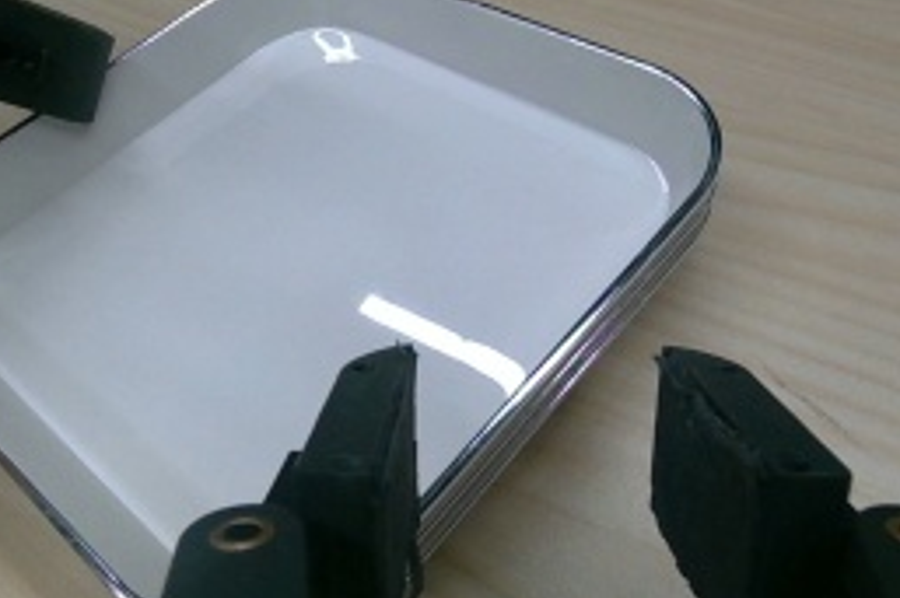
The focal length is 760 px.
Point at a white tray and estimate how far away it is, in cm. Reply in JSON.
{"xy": [372, 169], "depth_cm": 20.5}
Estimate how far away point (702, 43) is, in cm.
22.8
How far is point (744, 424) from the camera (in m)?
0.079
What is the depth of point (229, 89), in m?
0.227
